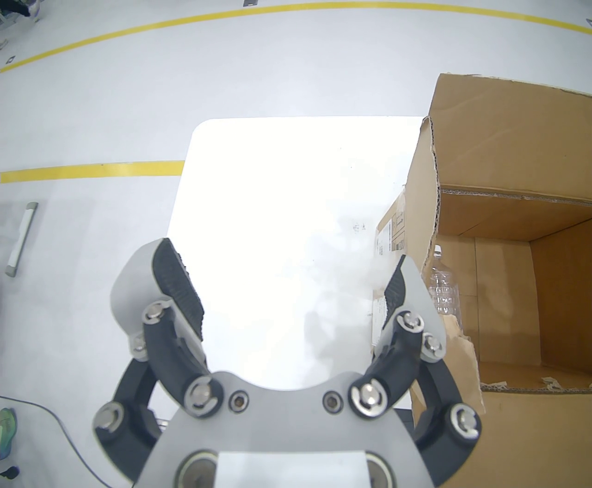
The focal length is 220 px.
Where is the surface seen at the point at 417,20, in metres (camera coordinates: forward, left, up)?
(1.427, -0.924, 1.616)

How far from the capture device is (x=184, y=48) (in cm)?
155.1

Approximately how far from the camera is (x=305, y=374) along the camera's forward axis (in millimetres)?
380

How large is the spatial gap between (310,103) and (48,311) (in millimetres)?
1881

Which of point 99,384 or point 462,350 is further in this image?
point 99,384

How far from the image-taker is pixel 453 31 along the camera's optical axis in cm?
137.4

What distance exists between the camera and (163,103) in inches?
55.99

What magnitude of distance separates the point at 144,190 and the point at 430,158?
4.793ft

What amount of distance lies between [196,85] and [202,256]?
1531mm

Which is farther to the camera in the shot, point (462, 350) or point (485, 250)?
point (485, 250)

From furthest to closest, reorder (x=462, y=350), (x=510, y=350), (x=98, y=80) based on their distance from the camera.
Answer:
(x=98, y=80)
(x=510, y=350)
(x=462, y=350)

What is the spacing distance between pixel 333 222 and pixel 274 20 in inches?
77.68

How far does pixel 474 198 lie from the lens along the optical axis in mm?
285

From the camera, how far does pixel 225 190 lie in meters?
0.497

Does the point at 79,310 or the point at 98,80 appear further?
the point at 98,80

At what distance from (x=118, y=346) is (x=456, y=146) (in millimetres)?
1413

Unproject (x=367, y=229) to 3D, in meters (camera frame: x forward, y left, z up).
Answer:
(0.440, -0.159, 0.033)

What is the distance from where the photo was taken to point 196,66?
58.40 inches

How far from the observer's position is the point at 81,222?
48.70 inches

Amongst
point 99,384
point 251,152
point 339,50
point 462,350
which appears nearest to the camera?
point 462,350

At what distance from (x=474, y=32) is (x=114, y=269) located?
277.8 centimetres

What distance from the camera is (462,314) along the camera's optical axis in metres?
0.375

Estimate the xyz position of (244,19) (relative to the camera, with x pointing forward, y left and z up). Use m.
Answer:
(1.574, 0.334, 1.727)
